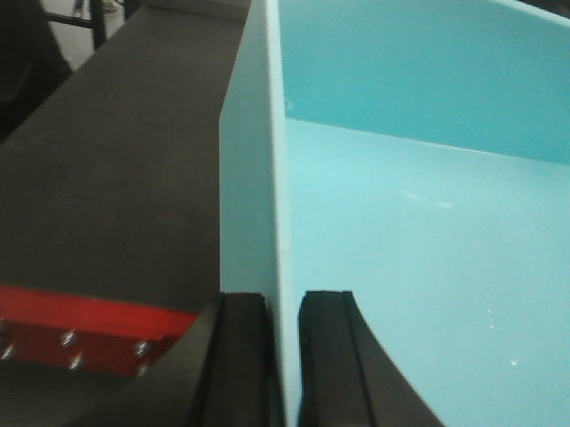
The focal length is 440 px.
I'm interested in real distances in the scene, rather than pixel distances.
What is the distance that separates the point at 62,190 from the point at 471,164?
1.593 ft

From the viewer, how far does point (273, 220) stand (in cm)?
12.6

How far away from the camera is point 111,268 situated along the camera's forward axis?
0.49 meters

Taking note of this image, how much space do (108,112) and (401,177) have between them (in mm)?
588

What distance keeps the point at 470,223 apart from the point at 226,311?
0.693 feet

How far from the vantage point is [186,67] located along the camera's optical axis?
2.883ft

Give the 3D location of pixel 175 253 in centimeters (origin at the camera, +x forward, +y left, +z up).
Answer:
(52.8, 11.8, -7.1)

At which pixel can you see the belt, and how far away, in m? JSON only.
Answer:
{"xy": [116, 160], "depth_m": 0.639}

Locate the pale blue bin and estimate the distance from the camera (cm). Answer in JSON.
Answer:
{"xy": [419, 249], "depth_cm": 24.9}

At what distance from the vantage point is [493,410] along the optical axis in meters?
0.22

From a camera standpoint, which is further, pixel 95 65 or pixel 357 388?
pixel 95 65

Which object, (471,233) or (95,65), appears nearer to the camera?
(471,233)

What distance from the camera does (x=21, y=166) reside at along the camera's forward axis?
584 millimetres

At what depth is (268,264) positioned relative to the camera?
0.13 meters

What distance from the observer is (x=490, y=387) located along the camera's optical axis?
0.23 m

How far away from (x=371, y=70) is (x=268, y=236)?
14.5 cm

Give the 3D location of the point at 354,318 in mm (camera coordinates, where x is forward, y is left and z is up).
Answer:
(96, -17, -27)

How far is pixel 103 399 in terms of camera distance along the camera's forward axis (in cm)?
45.9

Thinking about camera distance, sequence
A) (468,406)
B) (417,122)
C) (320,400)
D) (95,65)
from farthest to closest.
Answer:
1. (95,65)
2. (417,122)
3. (468,406)
4. (320,400)
